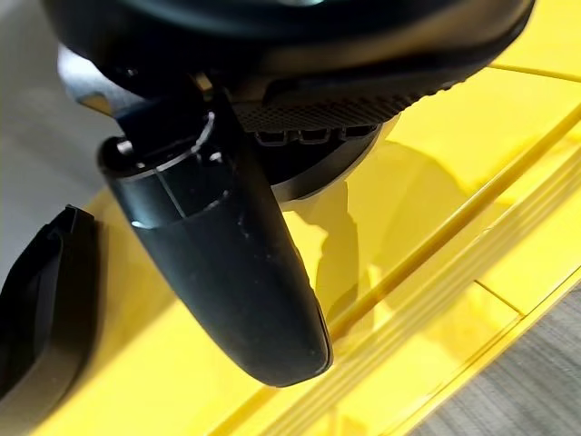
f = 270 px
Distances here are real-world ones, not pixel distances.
Work out how far point (178,177) is from point (368,91). Roughly is fine. -> 2 inches
Depth reading at point (200,275)? Roughly is fine. -> 3 inches
Distance, point (124,105) to point (189,232)? Roughly is fine. -> 1 inch
Report the depth value at point (124,105). Roughly is fine. -> 2 inches
